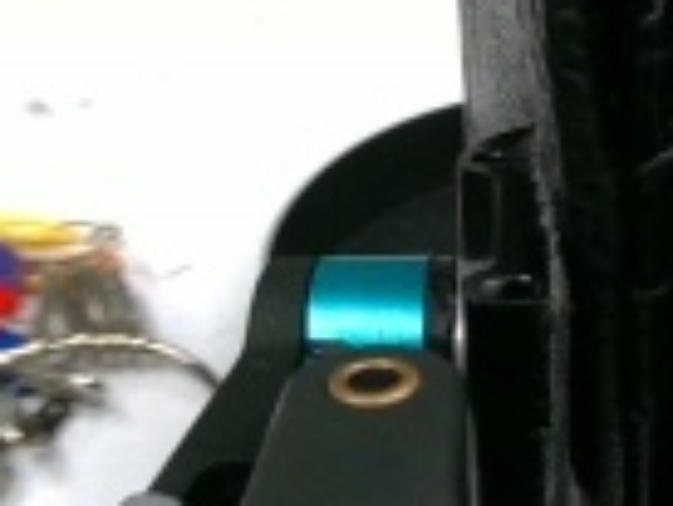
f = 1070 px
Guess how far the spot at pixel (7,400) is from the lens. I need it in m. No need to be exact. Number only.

0.28

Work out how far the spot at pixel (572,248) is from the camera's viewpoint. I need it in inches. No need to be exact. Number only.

3

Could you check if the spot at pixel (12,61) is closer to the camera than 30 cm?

No

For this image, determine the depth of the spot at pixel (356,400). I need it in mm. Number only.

74

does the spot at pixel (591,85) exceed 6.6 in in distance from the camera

No

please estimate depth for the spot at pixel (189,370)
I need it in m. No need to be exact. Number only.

0.30

